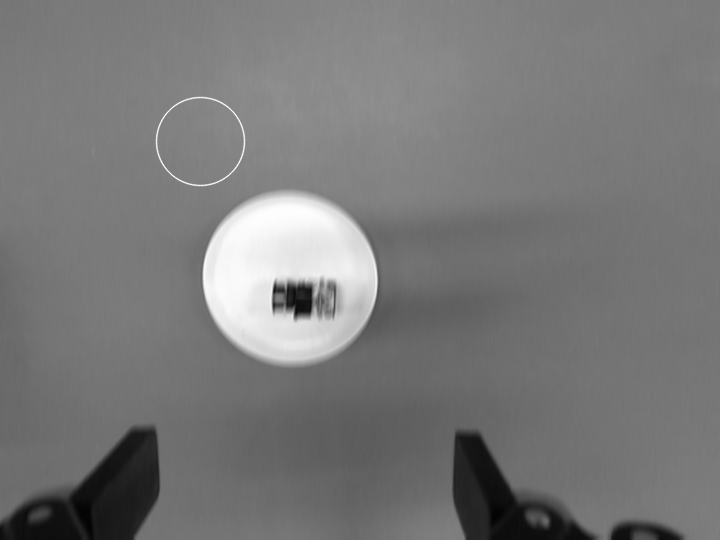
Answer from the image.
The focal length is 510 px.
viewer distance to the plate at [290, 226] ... 52.6 centimeters.
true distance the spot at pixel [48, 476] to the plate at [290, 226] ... 43.1 centimeters.
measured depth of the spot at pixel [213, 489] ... 60.2 centimeters.
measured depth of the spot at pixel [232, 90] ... 50.3 centimeters.
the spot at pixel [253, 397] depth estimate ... 57.6 centimeters.
